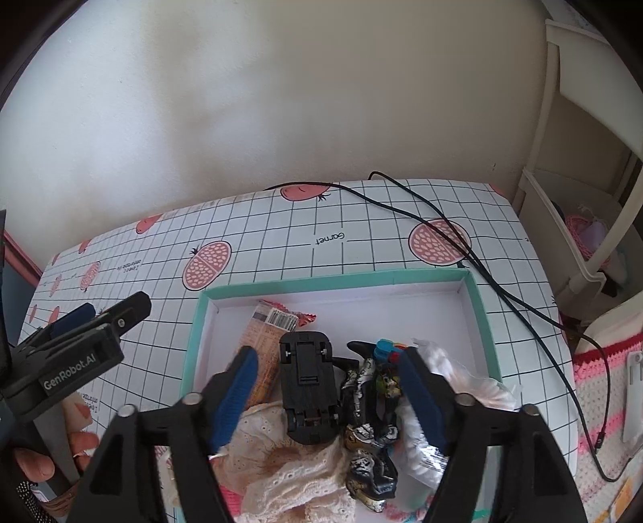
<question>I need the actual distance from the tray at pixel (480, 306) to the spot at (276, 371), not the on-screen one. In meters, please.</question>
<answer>approx. 0.154 m</answer>
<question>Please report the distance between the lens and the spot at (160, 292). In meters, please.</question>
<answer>approx. 0.250 m</answer>
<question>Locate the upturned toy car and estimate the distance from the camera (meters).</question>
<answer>(308, 386), 0.141 m</answer>
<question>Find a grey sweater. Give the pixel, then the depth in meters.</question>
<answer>No grey sweater in view, so I can't say.</answer>
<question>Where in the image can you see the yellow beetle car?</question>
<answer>I don't see any yellow beetle car in this image.</answer>
